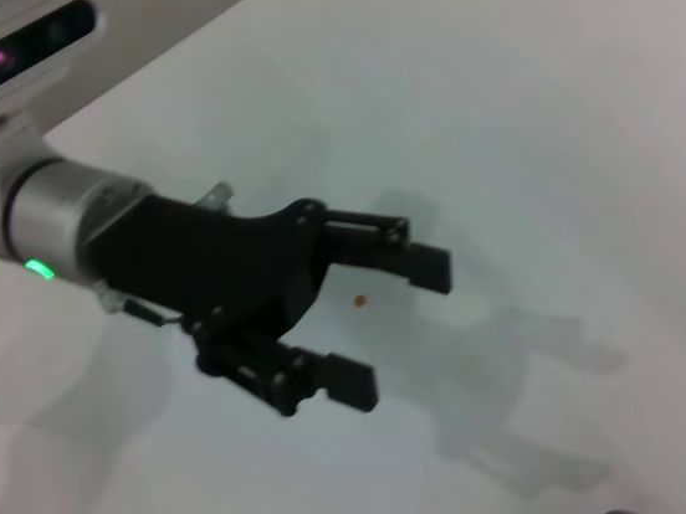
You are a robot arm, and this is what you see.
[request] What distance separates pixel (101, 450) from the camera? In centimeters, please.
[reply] It's about 47.7 cm away.
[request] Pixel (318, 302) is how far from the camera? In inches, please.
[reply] 18.6 in from the camera.
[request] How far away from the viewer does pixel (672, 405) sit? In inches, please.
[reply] Depth: 13.6 in.
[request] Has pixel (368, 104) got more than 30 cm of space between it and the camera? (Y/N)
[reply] Y
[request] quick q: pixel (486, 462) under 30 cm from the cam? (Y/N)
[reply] N
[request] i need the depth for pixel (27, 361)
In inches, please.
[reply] About 22.0 in.
